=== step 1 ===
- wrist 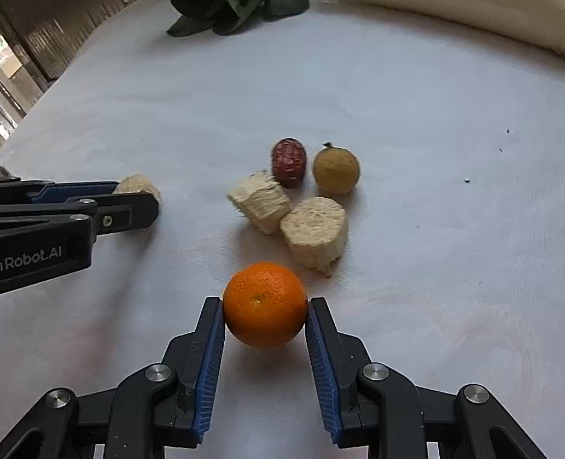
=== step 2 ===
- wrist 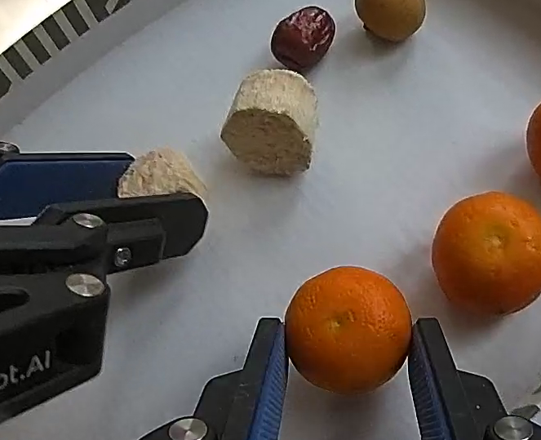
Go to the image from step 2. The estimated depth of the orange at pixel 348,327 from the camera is 11.0 centimeters.
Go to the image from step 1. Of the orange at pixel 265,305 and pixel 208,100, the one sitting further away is pixel 208,100.
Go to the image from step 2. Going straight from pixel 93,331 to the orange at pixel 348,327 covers 5.5 centimeters.
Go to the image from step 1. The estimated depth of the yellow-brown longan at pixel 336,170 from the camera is 15.4 centimeters.
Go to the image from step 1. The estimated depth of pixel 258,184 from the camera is 14.8 centimeters.
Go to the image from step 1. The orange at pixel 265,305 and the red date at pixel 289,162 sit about 8.2 centimeters from each other.
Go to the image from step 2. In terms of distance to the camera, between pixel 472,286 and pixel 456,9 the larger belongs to pixel 456,9.
